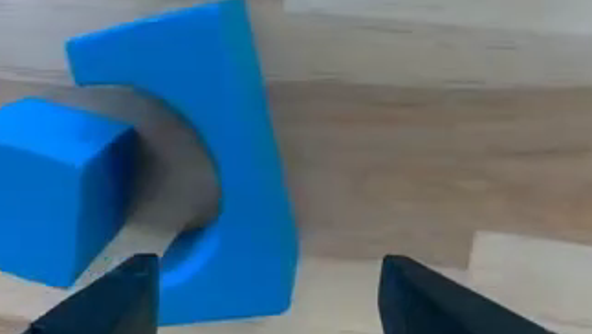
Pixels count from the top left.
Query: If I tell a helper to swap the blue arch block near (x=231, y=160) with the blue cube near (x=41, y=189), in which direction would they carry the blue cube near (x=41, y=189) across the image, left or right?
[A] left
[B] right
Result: [B]
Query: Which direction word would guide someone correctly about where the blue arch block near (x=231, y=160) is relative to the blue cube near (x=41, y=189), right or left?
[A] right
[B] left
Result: [A]
